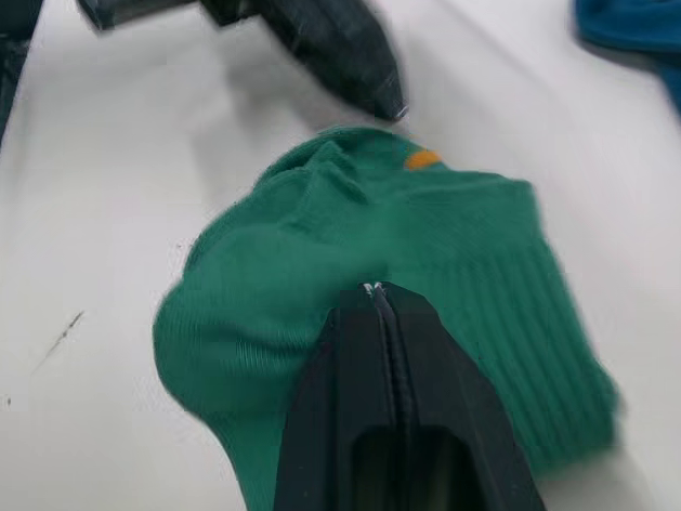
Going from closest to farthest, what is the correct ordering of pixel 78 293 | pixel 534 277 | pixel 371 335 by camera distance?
1. pixel 371 335
2. pixel 534 277
3. pixel 78 293

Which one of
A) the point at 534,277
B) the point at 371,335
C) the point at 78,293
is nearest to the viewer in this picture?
the point at 371,335

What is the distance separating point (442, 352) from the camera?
0.069m

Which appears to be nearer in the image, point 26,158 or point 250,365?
point 250,365

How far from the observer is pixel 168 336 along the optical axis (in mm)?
97

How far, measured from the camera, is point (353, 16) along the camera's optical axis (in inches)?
5.28

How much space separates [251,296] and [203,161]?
132mm

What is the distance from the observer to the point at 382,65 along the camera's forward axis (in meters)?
0.134

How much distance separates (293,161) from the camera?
15.4 cm

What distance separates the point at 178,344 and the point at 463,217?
84mm

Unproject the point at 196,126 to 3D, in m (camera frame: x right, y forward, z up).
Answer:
(-0.075, 0.220, 0.067)

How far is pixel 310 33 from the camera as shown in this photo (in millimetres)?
136

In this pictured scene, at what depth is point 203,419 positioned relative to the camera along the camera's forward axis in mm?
96

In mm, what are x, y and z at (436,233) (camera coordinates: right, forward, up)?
(28, 123, 6)

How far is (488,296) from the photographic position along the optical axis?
0.357ft

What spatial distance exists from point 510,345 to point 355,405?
55 mm

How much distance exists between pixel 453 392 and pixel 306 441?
0.074 ft

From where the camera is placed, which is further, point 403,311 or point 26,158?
point 26,158

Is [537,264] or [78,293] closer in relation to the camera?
[537,264]

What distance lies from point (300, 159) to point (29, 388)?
0.129 metres

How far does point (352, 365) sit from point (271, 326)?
0.106 ft

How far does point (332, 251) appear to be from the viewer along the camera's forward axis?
0.377 ft

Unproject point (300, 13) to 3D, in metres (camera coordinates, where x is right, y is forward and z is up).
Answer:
(-0.013, 0.136, 0.079)
